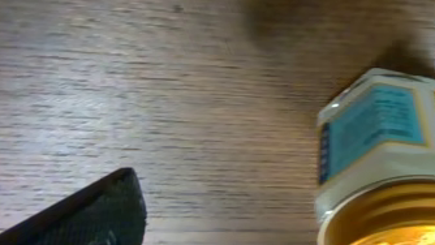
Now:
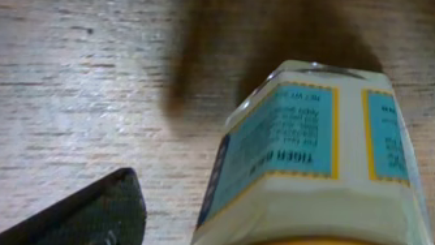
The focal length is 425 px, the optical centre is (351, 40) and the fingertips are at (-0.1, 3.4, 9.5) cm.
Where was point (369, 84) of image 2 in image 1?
out of view
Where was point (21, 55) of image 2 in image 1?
[169, 56]
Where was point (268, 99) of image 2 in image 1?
[366, 95]
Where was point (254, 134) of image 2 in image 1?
[359, 119]
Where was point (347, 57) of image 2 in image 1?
[416, 68]
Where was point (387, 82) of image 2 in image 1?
out of view
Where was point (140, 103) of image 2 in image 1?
[253, 97]
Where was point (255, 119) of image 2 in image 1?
[356, 109]
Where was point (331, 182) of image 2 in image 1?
[426, 149]
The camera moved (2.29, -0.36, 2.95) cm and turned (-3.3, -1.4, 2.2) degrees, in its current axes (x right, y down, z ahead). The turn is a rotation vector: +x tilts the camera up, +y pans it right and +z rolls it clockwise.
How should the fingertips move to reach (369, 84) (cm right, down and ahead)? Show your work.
In image 1: out of view, so can't triangulate
Estimated depth ≈ 8.8 cm
Right of the camera = (x − centre x) × depth ÷ focal length = (369 − 351) × 8.8 ÷ 425 = 0.4 cm
Down from the camera = (y − centre y) × depth ÷ focal length = (84 − 40) × 8.8 ÷ 425 = 0.9 cm
Offset = (right, down, depth) − fingertips = (0.4, 0.9, 8.8) − (-0.1, 3.4, 9.5) = (0.5, -2.5, -0.7) cm
Would closing now pinch that exact spot? no
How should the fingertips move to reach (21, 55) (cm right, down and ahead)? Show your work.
In image 1: (169, 56)
Lens distortion: small
Without the rotation = (169, 56) rotated by (3.3, 1.4, -2.2) degrees = (182, 38)
Parallax in x = 182 − 21 = 161 px
Pixels from centre = 182 − 351 = -169 px
Depth = (focal length × move right − pixels from centre × move ahead) ÷ parallax = (425 × 2.29 − (-169) × 2.95) ÷ 161 = (973.25 − (-498.55)) ÷ 161 = 1471.8 ÷ 161 = 9.1 cm
Right of the camera = (x − centre x) × depth ÷ focal length = (21 − 351) × 9.1 ÷ 425 = -7.1 cm
Down from the camera = (y − centre y) × depth ÷ focal length = (55 − 40) × 9.1 ÷ 425 = 0.3 cm
Offset = (right, down, depth) − fingertips = (-7.1, 0.3, 9.1) − (-0.1, 3.4, 9.5) = (-7.0, -3.1, -0.4) cm
Would closing now pinch that exact spot? no
